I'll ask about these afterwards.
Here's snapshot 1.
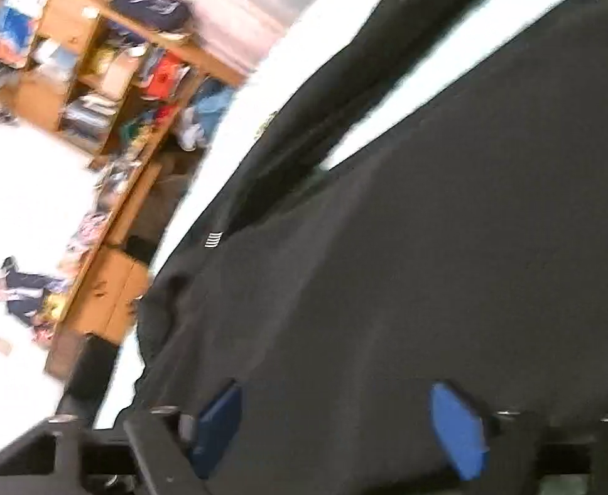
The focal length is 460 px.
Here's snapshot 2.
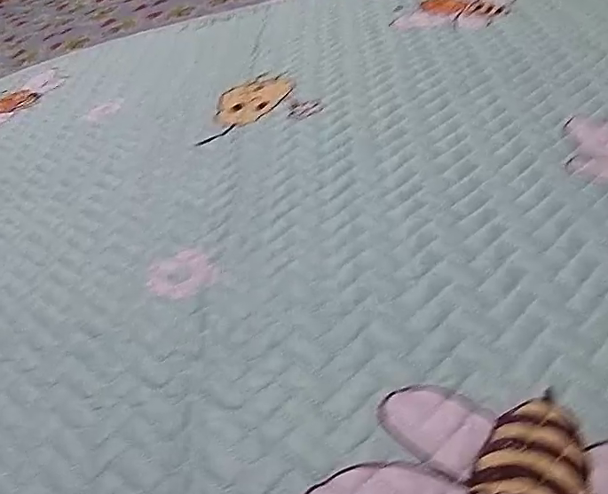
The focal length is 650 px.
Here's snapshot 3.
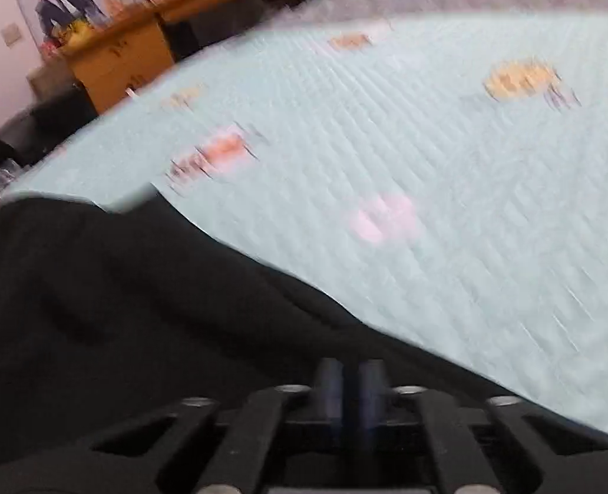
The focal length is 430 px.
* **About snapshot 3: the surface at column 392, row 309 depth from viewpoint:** 0.21 m
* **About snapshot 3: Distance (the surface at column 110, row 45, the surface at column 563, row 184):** 1.59 m
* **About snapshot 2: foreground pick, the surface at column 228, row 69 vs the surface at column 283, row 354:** the surface at column 283, row 354
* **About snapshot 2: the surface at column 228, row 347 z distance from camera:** 0.36 m
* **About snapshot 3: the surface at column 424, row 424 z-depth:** 0.07 m
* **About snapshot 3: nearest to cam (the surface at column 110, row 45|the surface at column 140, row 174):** the surface at column 140, row 174
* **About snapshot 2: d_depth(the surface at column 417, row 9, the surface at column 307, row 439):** 0.48 m
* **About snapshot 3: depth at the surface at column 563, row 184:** 0.24 m
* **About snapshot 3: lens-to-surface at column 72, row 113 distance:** 1.24 m
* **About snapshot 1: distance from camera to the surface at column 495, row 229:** 0.18 m
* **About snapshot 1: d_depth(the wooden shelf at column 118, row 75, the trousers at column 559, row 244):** 2.17 m
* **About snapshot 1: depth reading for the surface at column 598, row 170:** 0.15 m
